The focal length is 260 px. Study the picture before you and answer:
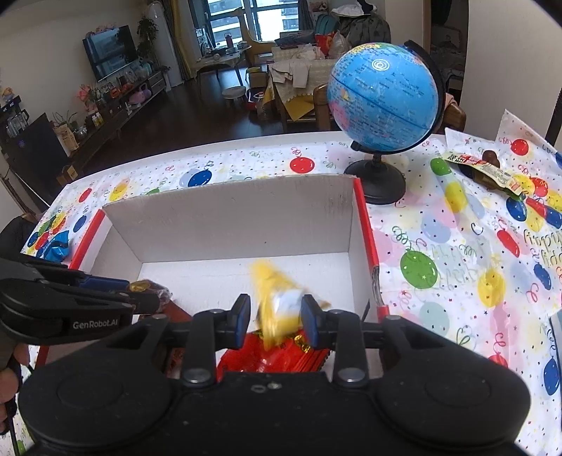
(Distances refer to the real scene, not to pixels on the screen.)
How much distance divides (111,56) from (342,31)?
3.111 meters

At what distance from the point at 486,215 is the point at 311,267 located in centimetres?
26.4

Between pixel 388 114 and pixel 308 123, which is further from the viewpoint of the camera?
pixel 308 123

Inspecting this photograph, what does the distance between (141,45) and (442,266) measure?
4727 millimetres

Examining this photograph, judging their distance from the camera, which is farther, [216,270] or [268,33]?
[268,33]

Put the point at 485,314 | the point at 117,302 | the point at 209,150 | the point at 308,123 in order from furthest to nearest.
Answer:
the point at 308,123 → the point at 209,150 → the point at 485,314 → the point at 117,302

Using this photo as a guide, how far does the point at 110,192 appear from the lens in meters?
0.470

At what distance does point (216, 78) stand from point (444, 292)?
4.355 m

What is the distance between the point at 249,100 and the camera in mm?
2306

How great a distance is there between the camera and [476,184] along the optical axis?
33.7 centimetres

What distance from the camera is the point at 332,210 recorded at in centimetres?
24.8

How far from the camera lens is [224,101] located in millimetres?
2721

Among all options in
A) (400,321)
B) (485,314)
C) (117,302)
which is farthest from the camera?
(485,314)

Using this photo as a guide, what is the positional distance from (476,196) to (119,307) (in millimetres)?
453

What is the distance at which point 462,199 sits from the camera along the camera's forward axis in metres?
0.288

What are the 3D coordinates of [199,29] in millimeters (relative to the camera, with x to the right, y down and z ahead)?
(-1363, -3727, 3400)

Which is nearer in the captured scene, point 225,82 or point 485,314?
point 485,314

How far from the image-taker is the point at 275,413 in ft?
0.148

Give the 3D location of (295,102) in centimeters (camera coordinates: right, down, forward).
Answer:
(14.2, -98.8, 171.7)

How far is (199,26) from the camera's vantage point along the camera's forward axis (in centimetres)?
333.9

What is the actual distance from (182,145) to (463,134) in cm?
220.7

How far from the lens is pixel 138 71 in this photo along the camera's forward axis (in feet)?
9.830

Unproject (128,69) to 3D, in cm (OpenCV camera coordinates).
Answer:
(-221.0, -253.7, 284.5)
